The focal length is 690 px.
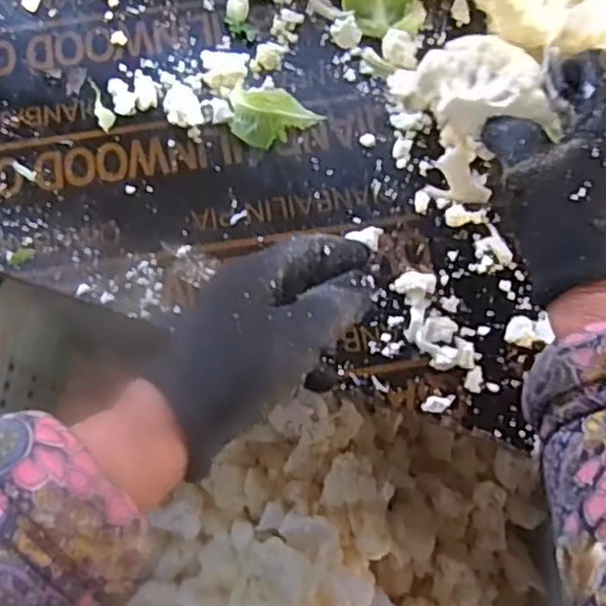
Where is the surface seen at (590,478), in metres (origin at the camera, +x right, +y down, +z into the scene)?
(0.124, 0.075, 0.325)

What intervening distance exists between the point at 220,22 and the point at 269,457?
1.125 ft

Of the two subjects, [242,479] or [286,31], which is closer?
[286,31]

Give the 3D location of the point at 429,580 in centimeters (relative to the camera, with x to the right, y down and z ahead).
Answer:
(10.3, 23.1, 61.5)

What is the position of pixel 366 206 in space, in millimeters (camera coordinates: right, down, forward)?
(42, -67, 477)

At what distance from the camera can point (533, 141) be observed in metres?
0.394

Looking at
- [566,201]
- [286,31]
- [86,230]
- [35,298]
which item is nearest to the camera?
[566,201]

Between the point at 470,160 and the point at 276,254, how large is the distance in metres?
0.201

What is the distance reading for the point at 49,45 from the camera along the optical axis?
0.477 metres

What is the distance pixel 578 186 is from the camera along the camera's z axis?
361 mm

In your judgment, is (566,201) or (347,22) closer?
(566,201)

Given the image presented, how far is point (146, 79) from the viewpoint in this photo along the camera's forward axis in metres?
0.476

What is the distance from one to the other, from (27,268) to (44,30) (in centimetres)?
18.7

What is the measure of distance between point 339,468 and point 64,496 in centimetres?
33.6

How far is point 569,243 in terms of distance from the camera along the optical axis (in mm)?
357

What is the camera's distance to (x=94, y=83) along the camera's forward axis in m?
0.470

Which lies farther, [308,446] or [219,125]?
[308,446]

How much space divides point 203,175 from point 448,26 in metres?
0.218

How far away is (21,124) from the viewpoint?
18.18 inches

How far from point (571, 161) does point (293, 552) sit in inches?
13.94

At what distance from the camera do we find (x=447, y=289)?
1.531 ft

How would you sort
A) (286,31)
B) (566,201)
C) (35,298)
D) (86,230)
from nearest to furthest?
(566,201)
(86,230)
(286,31)
(35,298)

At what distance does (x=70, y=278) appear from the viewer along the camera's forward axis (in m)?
0.442
